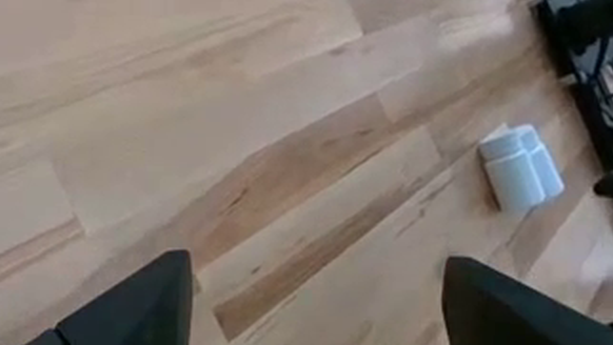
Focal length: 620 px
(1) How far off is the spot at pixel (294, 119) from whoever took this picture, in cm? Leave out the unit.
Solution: 42.7
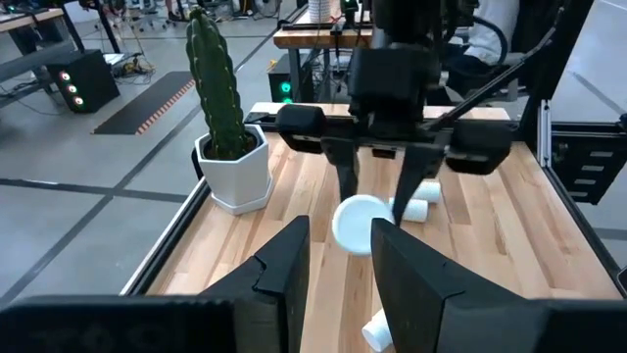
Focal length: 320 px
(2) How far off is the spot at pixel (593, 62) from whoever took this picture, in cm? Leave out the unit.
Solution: 322.7
